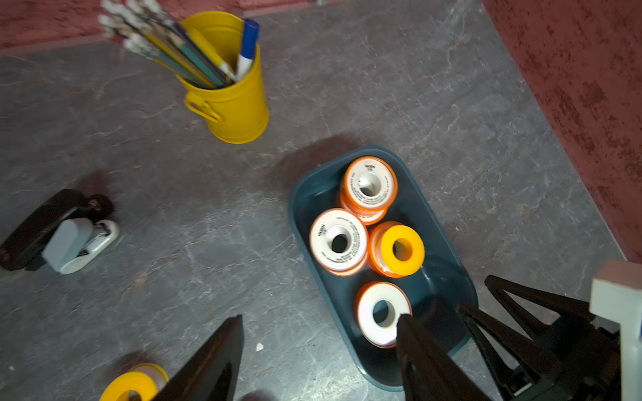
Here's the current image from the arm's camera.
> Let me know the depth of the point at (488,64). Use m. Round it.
~0.44 metres
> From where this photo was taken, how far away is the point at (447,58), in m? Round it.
~0.43 metres
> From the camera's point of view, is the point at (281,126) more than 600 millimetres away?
no
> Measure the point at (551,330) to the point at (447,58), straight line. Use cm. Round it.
~42 centimetres
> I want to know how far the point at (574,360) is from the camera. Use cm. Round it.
~17 centimetres
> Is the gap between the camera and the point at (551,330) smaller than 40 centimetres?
yes
